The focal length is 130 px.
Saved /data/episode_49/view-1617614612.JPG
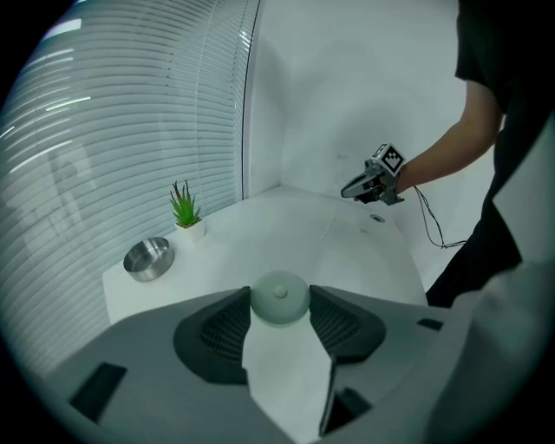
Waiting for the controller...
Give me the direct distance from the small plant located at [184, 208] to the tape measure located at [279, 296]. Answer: 25.8 centimeters
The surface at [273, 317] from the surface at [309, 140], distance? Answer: 69.0 centimeters
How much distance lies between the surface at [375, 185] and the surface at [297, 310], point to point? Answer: 37.2 centimeters
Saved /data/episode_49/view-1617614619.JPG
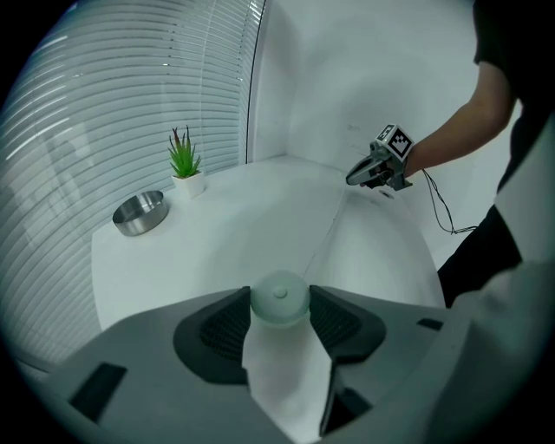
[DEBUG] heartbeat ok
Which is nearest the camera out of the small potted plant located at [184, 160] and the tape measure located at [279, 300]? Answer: The tape measure
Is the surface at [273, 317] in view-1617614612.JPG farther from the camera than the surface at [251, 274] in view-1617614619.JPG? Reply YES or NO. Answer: NO
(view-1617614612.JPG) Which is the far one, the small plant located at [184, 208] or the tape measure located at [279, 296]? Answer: The small plant
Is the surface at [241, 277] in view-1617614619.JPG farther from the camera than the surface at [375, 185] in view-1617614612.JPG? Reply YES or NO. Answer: NO
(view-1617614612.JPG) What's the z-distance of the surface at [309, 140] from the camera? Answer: 56.9 centimeters
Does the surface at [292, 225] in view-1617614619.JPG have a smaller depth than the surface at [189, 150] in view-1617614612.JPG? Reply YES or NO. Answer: YES
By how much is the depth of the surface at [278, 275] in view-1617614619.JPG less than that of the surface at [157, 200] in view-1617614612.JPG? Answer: 15.1 centimeters
